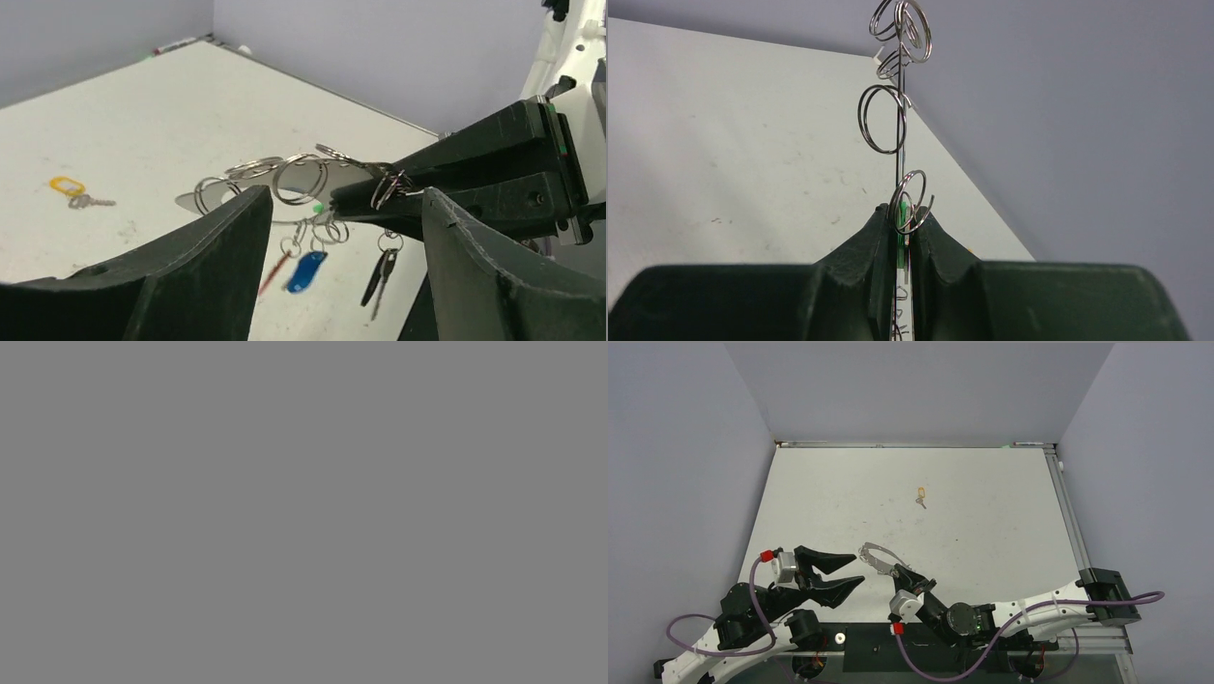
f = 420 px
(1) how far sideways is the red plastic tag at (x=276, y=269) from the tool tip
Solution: 0.100 m to the left
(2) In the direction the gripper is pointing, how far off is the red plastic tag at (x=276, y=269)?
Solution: 0.128 m
